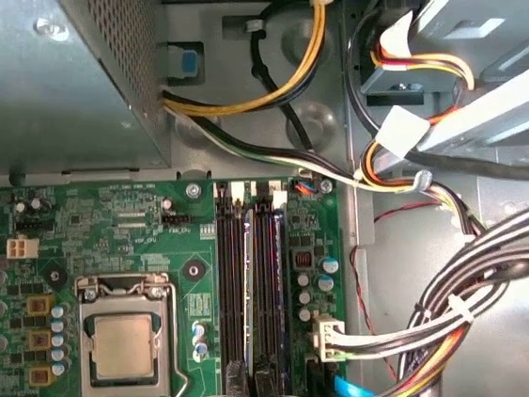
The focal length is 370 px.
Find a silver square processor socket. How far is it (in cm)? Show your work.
Position in the image: (122, 355)
Opposite edges: (121, 315), (123, 378)
Span in pixels = √((123 - 121)² + (378 - 315)²) = 63 px
Real span ≈ 3.3 cm
Distance = focal length · real span / span in pixels = 370 · 3.3 / 63 = 19.4 cm
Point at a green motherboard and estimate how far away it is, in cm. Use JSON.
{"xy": [28, 371], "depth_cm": 19.7}
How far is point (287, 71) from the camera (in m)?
0.220
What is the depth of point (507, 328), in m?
0.224
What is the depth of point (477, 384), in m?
0.223
